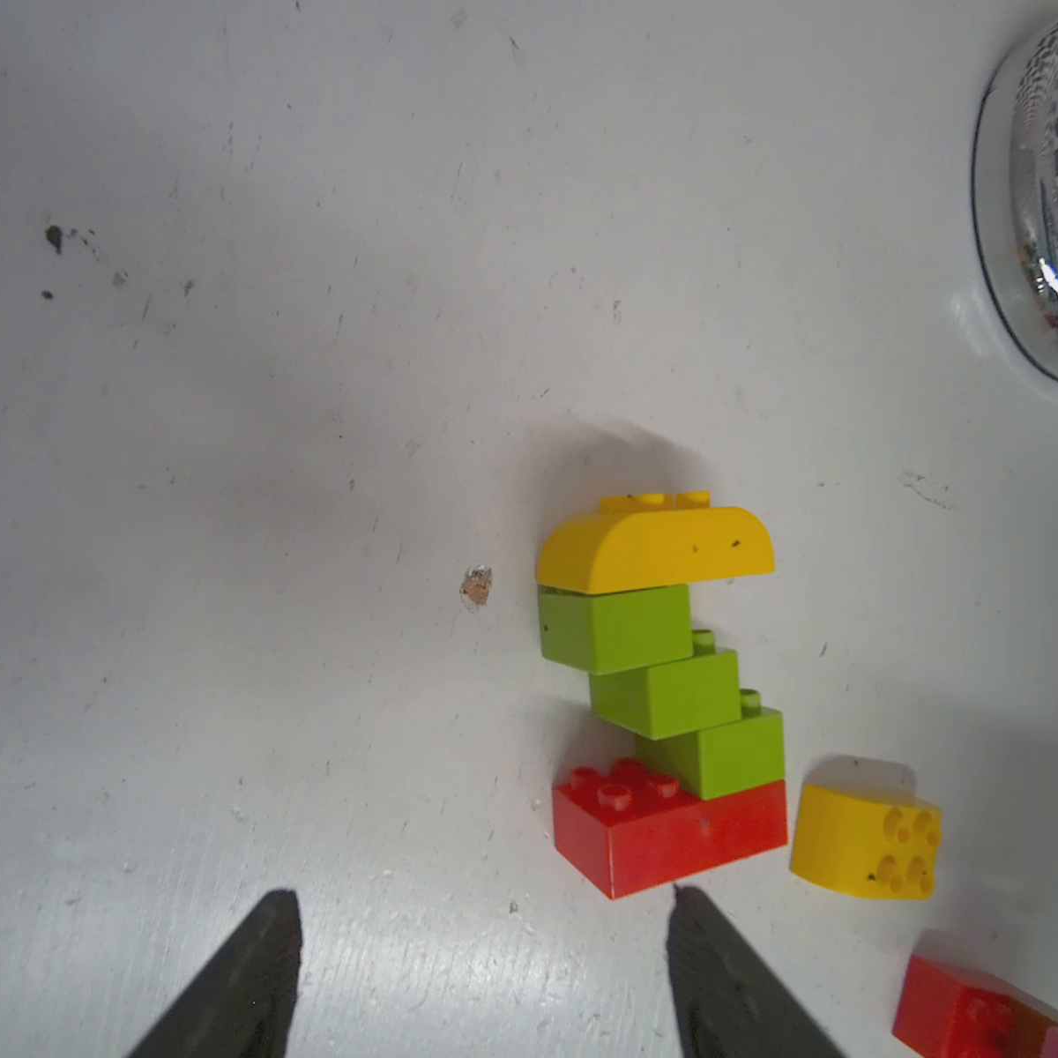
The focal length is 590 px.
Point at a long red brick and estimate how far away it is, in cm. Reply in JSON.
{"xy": [668, 838], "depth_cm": 16.8}
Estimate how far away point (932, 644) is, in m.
0.253
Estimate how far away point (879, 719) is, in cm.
24.2
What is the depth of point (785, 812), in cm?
18.2
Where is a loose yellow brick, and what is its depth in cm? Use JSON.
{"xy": [866, 843], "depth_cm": 21.5}
